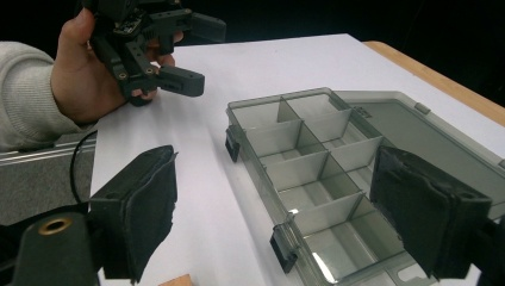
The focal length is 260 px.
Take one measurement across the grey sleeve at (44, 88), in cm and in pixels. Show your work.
Actual size: about 10.9 cm
Opposite edges: (44, 53), (44, 145)
Apparent size = 145 - 53 = 92 px
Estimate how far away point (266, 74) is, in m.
0.42
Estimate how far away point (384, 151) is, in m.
0.09
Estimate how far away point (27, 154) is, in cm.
114.0
